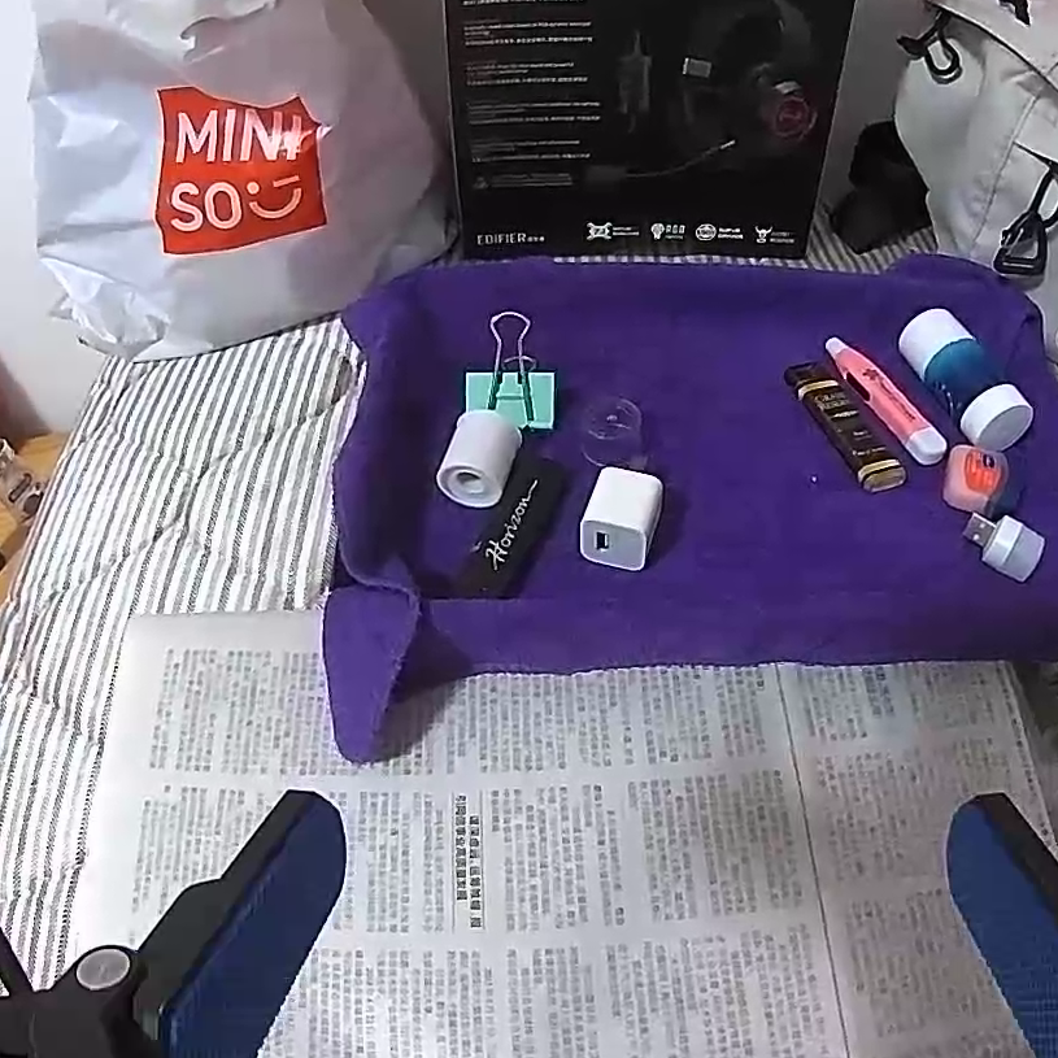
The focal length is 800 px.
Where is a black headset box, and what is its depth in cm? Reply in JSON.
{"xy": [645, 68], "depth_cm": 35.2}
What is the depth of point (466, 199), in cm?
41.0
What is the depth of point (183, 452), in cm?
35.6
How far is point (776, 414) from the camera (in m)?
0.376
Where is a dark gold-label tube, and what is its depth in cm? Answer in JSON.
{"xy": [845, 426], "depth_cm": 36.0}
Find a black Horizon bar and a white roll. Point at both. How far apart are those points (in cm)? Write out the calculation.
Black Horizon bar: pixel (512, 531), depth ≈ 31.5 cm
White roll: pixel (477, 457), depth ≈ 31.8 cm
Gap across the image ≈ 3.4 cm
Depth gap = 31.8 - 31.5 = 0.3 cm
Distance = √(gap across the image² + depth gap²) = √(3.4² + 0.3²) = 3.4 cm
